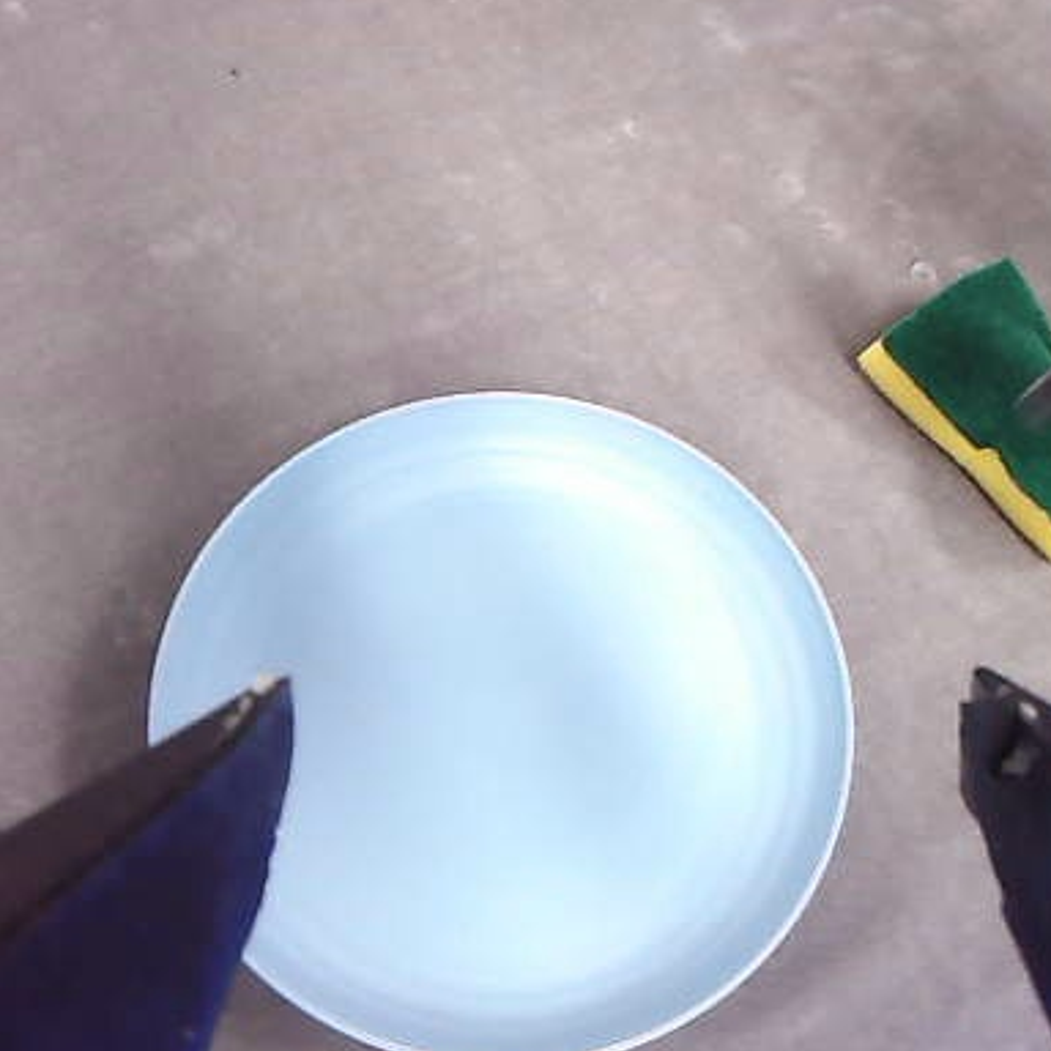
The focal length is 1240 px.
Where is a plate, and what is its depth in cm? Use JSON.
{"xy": [556, 641], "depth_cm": 39.2}
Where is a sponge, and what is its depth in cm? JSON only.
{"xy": [951, 365], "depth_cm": 43.6}
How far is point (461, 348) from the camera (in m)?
0.447
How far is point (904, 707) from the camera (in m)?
0.403
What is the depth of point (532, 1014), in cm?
33.2
